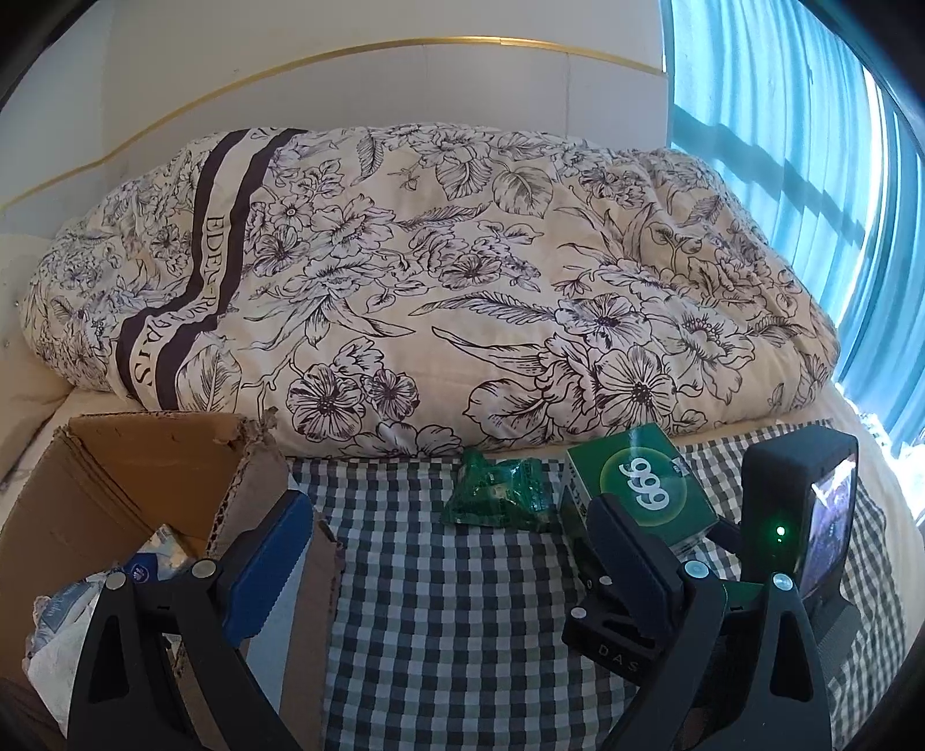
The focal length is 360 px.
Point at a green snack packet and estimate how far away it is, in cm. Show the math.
Location: (509, 494)
Edge pixels: (496, 527), (502, 460)
Size in pixels = √((502 − 496)² + (527 − 460)²) = 67 px
True size ≈ 5.4 cm
Distance = focal length × true size / size in pixels = 360 × 5.4 / 67 = 29.0 cm
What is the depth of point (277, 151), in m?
0.47
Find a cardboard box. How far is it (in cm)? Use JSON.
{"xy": [191, 463], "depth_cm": 16.9}
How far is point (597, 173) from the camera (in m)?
0.43
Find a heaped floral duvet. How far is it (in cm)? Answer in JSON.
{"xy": [412, 290], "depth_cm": 36.9}
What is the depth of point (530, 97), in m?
0.70
